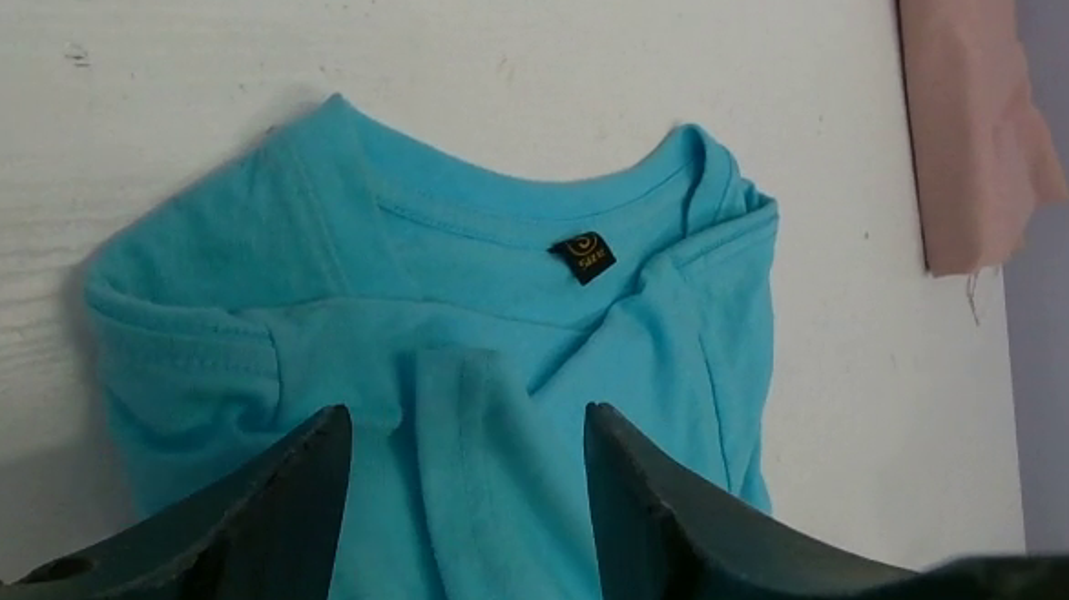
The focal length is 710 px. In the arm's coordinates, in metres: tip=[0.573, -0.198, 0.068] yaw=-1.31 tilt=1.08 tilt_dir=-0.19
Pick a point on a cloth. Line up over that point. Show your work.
Cloth: pixel (462, 327)
Spot straight below the gripper: (356, 399)
Gap right in the image ≈ 0.036 m
Gap up in the image ≈ 0.019 m
Image right, in the arm's axes = (cos(yaw), sin(yaw)) = (cos(-1.31), sin(-1.31)) = (0.258, -0.966)
Image up, in the arm's axes = (-sin(yaw), cos(yaw)) = (0.966, 0.258)
Move = gap right * image right + gap up * image up = 0.036 * (0.258, -0.966) + 0.019 * (0.966, 0.258) = (0.028, -0.030) m
Goal = tip + move = (0.573, -0.198) + (0.028, -0.030) = (0.601, -0.228) m
Distance to move = sqrt(0.028^2 + (-0.030)^2) = 0.041 m
Lined up before moving (within 0.02 m)? 0.041 >= 0.02, so no
